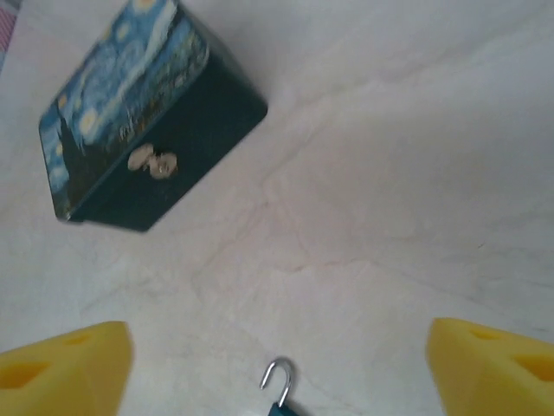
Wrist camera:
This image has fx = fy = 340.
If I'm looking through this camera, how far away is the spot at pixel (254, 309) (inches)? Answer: About 9.3 inches.
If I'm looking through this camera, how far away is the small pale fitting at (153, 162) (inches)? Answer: About 9.7 inches.
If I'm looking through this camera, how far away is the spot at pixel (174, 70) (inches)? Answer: About 8.7 inches.
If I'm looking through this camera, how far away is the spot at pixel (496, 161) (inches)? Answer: About 7.1 inches.
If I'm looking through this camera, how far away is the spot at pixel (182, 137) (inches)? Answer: About 9.6 inches.
